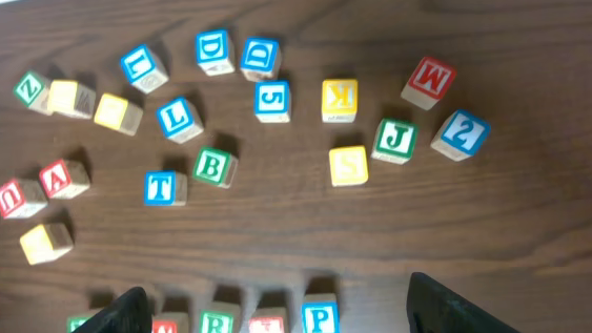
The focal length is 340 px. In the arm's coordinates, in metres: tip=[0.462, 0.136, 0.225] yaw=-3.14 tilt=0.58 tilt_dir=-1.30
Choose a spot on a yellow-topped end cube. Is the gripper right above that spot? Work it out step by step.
Yellow-topped end cube: at (348, 160)
Where the gripper would land: (312, 254)
Offset right in the image ≈ 0.033 m
Offset up in the image ≈ 0.083 m
Image right, in the arm's axes = (cos(yaw), sin(yaw)) = (cos(-3.14), sin(-3.14)) = (-1.000, -0.002)
Image up, in the arm's axes = (-sin(yaw), cos(yaw)) = (0.002, -1.000)
Move = offset right × image right + offset up × image up = 0.033 × (-1.000, -0.002) + 0.083 × (0.002, -1.000) = (-0.033, -0.083) m
Goal = tip + move = (0.462, 0.136) + (-0.033, -0.083) = (0.429, 0.053) m
Length of the move = √((-0.033)² + (-0.083)²) = 0.089 m
Lined up (within 0.02 m)? 0.089 ≥ 0.02, so no
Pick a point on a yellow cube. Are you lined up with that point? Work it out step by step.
Yellow cube: at (339, 88)
Where the gripper would land: (312, 254)
Offset right in the image ≈ 0.027 m
Offset up in the image ≈ 0.146 m
Image right, in the arm's axes = (cos(yaw), sin(yaw)) = (cos(-3.14), sin(-3.14)) = (-1.000, -0.002)
Image up, in the arm's axes = (-sin(yaw), cos(yaw)) = (0.002, -1.000)
Move = offset right × image right + offset up × image up = 0.027 × (-1.000, -0.002) + 0.146 × (0.002, -1.000) = (-0.027, -0.146) m
Goal = tip + move = (0.462, 0.136) + (-0.027, -0.146) = (0.435, -0.010) m
Length of the move = √((-0.027)² + (-0.146)²) = 0.148 m
Lined up (within 0.02 m)? 0.148 ≥ 0.02, so no
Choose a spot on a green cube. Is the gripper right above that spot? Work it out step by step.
Green cube: at (396, 132)
Where the gripper would land: (312, 254)
Offset right in the image ≈ 0.074 m
Offset up in the image ≈ 0.105 m
Image right, in the arm's axes = (cos(yaw), sin(yaw)) = (cos(-3.14), sin(-3.14)) = (-1.000, -0.002)
Image up, in the arm's axes = (-sin(yaw), cos(yaw)) = (0.002, -1.000)
Move = offset right × image right + offset up × image up = 0.074 × (-1.000, -0.002) + 0.105 × (0.002, -1.000) = (-0.074, -0.105) m
Goal = tip + move = (0.462, 0.136) + (-0.074, -0.105) = (0.388, 0.031) m
Length of the move = √((-0.074)² + (-0.105)²) = 0.128 m
Lined up (within 0.02 m)? 0.128 ≥ 0.02, so no
